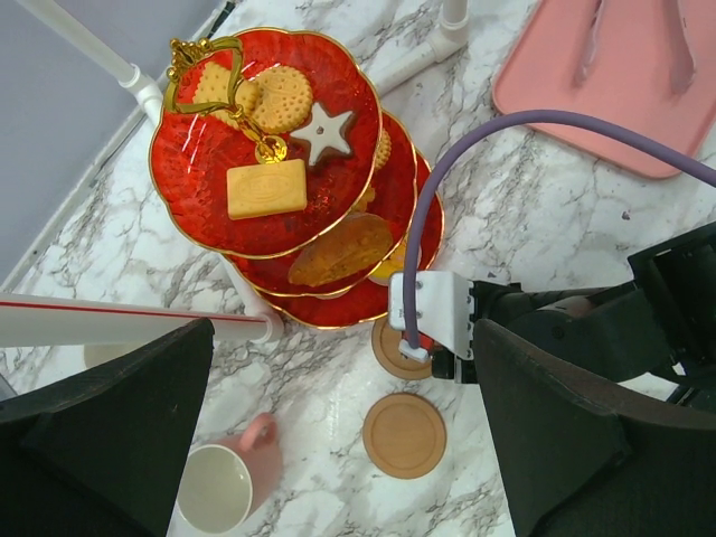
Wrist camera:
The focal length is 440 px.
Operator: In camera depth, does carrying the pink mug to the round cookie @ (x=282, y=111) take it farther from the lens or closer to the lens?
Robot: Closer
Operator: Would the round cookie be too wide to fit between fingers spread 0.7 inches apart? Return a boolean.
Robot: True
Operator: With the gripper camera fixed, should the pink mug be shifted right or left to centre it horizontally?
Robot: Right
Operator: To place the round cookie at the pink mug, would a person move it down or up in the picture?
Robot: Down
